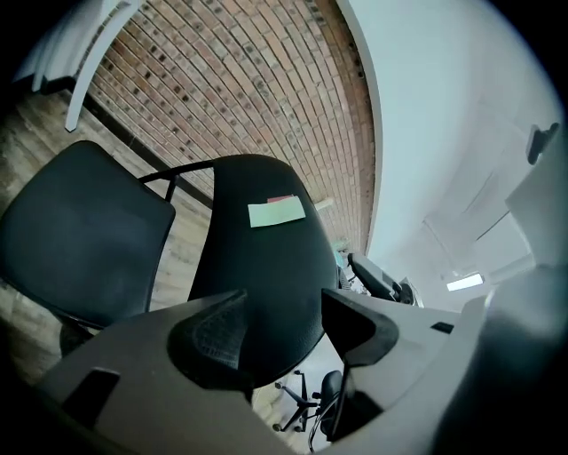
Q1. does the surface at <385, 279> exceed 8.5 cm in distance from the camera
Format: JSON
A1. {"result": true}

Q2. does the surface at <200, 245> exceed 62 cm in distance from the camera
Format: JSON
A2. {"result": true}

Q3. does the surface at <312, 139> exceed 200 cm in distance from the camera
Format: JSON
A3. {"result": false}

Q4. does the surface at <173, 263> exceed 140 cm in distance from the camera
Format: JSON
A4. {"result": false}

Q5. does the surface at <276, 153> exceed 40 cm in distance from the camera
Format: JSON
A5. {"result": true}

Q6. does the surface at <200, 178> exceed 40 cm in distance from the camera
Format: JSON
A6. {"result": true}

Q7. dist the surface at <200, 245> to the surface at <385, 279>, in cm? Format: JSON
A7. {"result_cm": 95.1}

